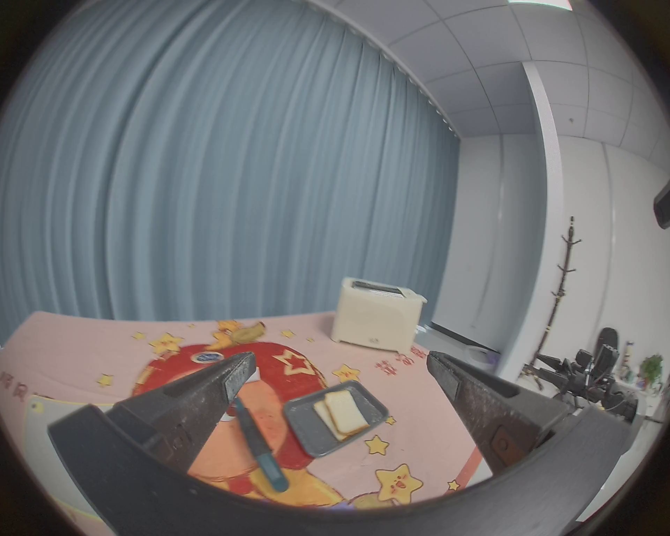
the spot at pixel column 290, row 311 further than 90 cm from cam Yep.
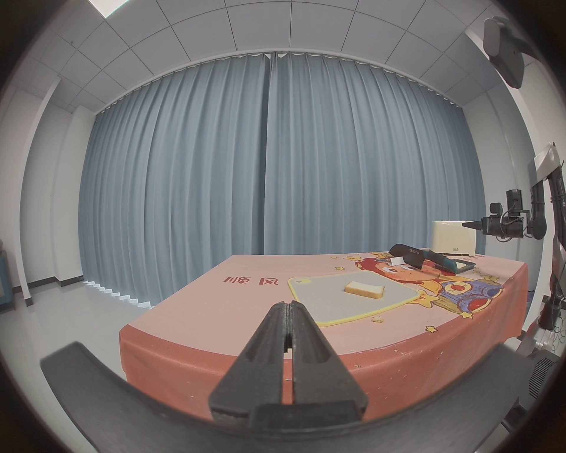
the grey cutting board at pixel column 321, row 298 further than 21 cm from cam Yep.
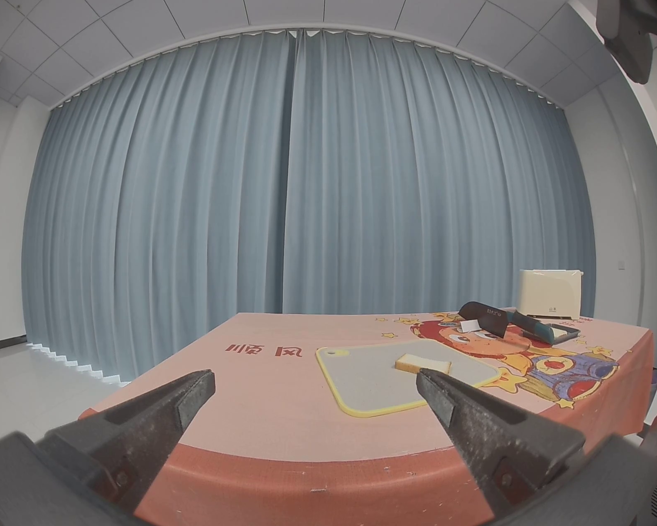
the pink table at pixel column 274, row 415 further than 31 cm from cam Nope.
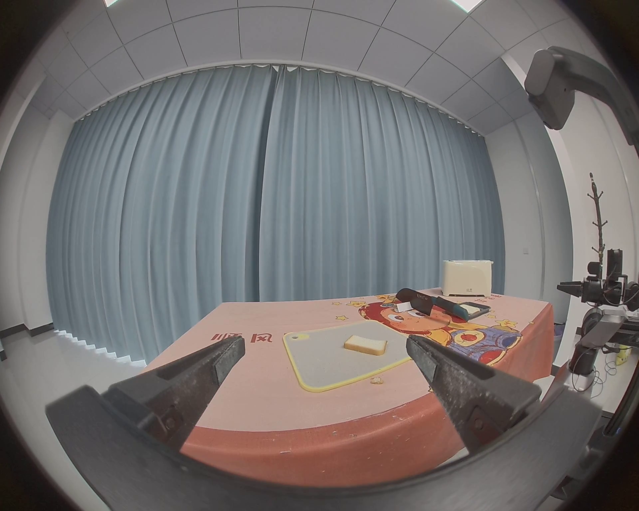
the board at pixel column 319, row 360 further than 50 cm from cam Nope.
